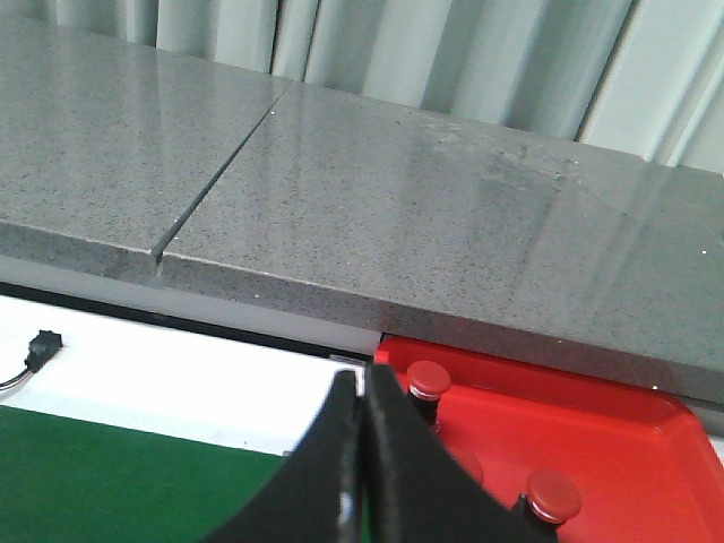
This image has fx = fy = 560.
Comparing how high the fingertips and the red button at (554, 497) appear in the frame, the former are higher.
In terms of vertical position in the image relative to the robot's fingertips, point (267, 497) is further down.
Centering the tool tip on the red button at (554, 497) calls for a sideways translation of 13.2 cm right.
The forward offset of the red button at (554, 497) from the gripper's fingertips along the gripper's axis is 21.2 cm.
